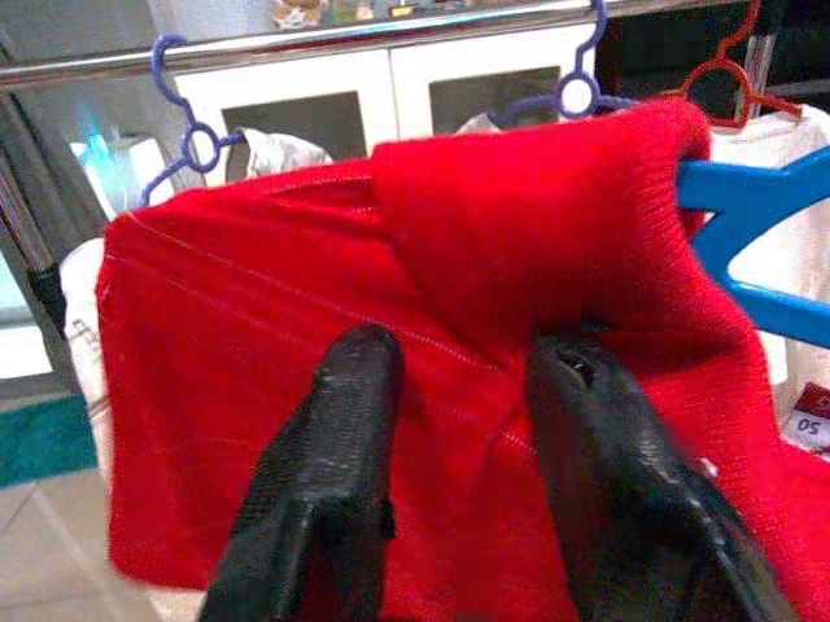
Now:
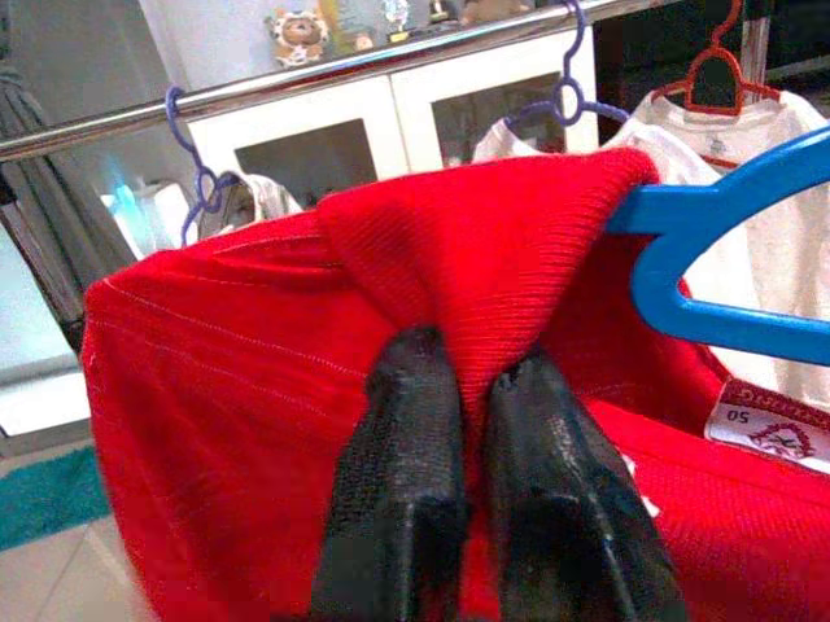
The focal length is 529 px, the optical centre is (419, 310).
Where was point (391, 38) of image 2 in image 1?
[392, 11]
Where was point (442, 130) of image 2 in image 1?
[437, 112]
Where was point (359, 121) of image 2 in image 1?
[354, 93]
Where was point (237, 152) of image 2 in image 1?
[225, 112]
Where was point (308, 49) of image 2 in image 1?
[305, 13]
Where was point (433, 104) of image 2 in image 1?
[431, 84]
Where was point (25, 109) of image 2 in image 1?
out of view
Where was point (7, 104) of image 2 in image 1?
out of view
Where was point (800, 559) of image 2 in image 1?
out of view
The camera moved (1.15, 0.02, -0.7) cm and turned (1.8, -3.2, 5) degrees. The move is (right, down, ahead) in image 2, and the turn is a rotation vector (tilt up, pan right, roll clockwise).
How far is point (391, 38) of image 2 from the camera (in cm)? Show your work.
Same point in image 1: (392, 11)
Lens distortion: small
Corrected for the turn = (392, 11) rotated by (-1.8, 3.2, -5) degrees = (397, 35)
Disparity in x = 397 - 391 = 6 px, too small to triangulate
Depth ≈ 108.4 cm
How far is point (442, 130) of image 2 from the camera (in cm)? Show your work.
Same point in image 1: (437, 112)
Lens distortion: small
Corrected for the turn = (437, 112) rotated by (-1.8, 3.2, -5) degrees = (450, 128)
Disparity in x = 450 - 442 = 8 px, too small to triangulate
Depth ≈ 92.9 cm
